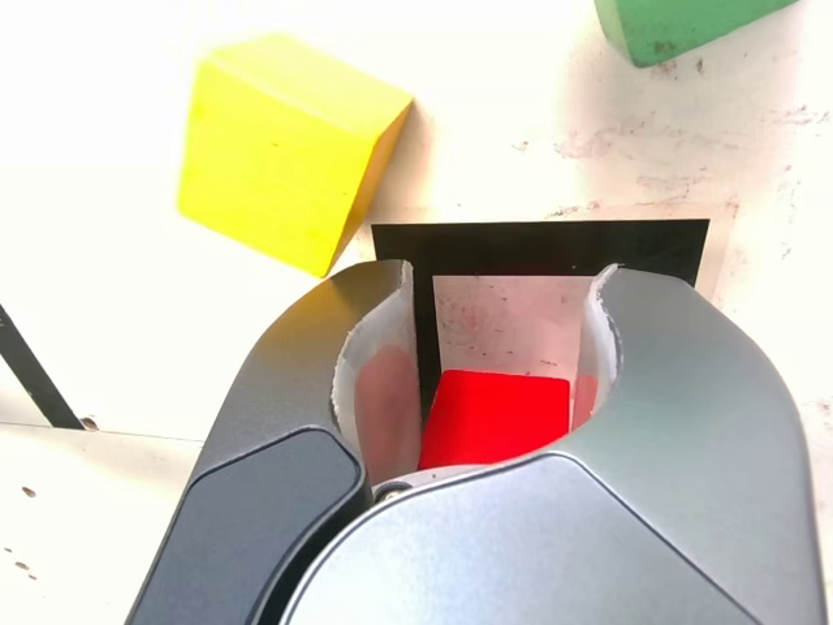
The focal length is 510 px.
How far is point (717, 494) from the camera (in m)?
0.057
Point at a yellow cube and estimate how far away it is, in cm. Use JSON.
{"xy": [293, 130], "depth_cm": 10.6}
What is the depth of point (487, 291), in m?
0.166
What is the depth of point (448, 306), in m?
0.172
